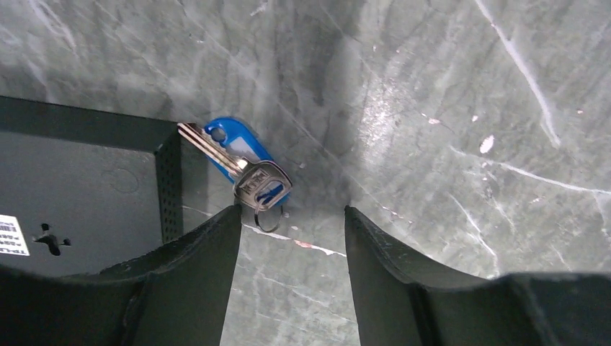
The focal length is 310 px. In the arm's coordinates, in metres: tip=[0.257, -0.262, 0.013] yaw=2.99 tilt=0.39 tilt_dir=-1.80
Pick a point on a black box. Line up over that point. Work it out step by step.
Black box: pixel (92, 185)
Where the gripper would land: (292, 208)
Error right in the image ≈ -0.071 m
Error up in the image ≈ 0.030 m
Image right, in the arm's axes = (cos(yaw), sin(yaw)) = (cos(2.99), sin(2.99)) = (-0.989, 0.151)
Image up, in the arm's axes = (-sin(yaw), cos(yaw)) = (-0.151, -0.989)
Move = error right × image right + error up × image up = -0.071 × (-0.989, 0.151) + 0.030 × (-0.151, -0.989) = (0.066, -0.040) m
Goal = tip + move = (0.257, -0.262) + (0.066, -0.040) = (0.323, -0.302) m
Length of the move = √(0.066² + (-0.040)²) = 0.077 m
Already lined up (within 0.02 m)? 0.077 ≥ 0.02, so no
